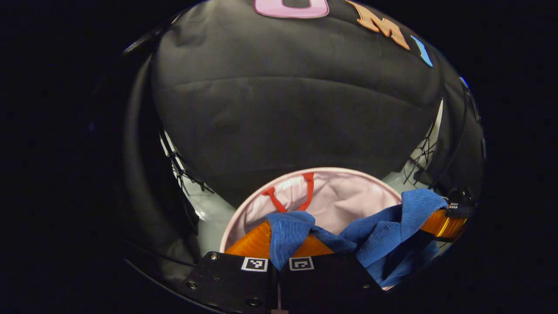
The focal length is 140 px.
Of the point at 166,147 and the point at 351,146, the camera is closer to the point at 166,147.
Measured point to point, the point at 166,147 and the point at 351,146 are 71.3cm apart.
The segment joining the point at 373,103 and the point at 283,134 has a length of 36.3cm.
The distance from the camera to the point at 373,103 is 38.0cm.
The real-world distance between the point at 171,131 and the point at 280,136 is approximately 39.8cm.
